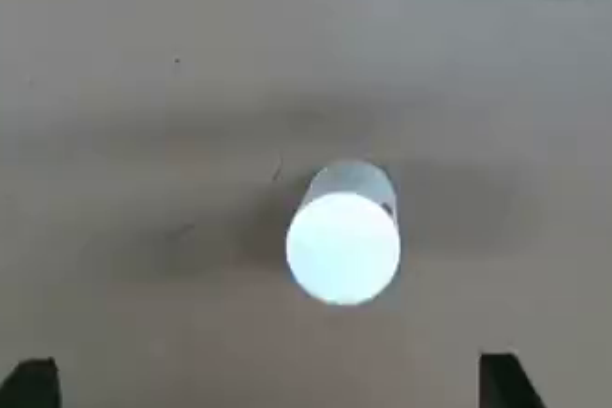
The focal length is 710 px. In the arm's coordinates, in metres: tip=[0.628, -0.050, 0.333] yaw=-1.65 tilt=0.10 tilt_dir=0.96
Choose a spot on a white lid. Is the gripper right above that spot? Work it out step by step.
White lid: pixel (342, 239)
Spot straight below the gripper: (333, 193)
Error right in the image ≈ 0.005 m
Error up in the image ≈ -0.023 m
Image right, in the arm's axes = (cos(yaw), sin(yaw)) = (cos(-1.65), sin(-1.65)) = (-0.079, -0.997)
Image up, in the arm's axes = (-sin(yaw), cos(yaw)) = (0.997, -0.079)
Move = error right × image right + error up × image up = 0.005 × (-0.079, -0.997) + (-0.023) × (0.997, -0.079) = (-0.023, -0.003) m
Goal = tip + move = (0.628, -0.050) + (-0.023, -0.003) = (0.605, -0.053) m
Length of the move = √((-0.023)² + (-0.003)²) = 0.023 m
Lined up (within 0.02 m)? 0.023 ≥ 0.02, so no
